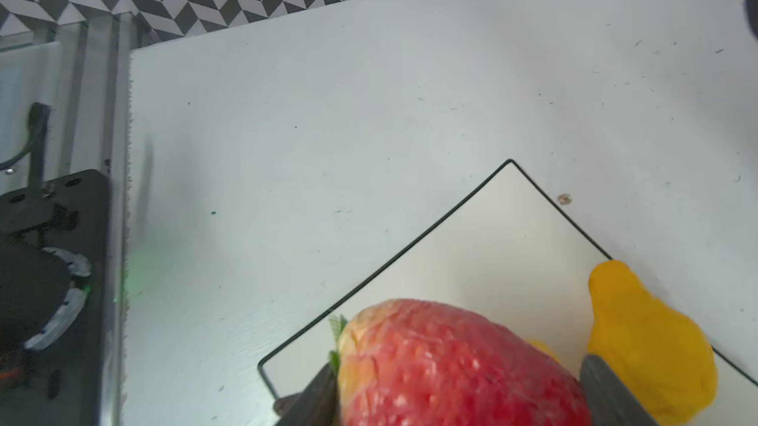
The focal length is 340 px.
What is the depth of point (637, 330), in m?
0.20
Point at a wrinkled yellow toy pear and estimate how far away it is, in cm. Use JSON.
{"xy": [652, 344], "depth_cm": 19.5}
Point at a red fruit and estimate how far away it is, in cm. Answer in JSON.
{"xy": [455, 398], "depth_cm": 6.7}
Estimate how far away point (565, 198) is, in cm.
27.7
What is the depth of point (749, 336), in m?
0.23
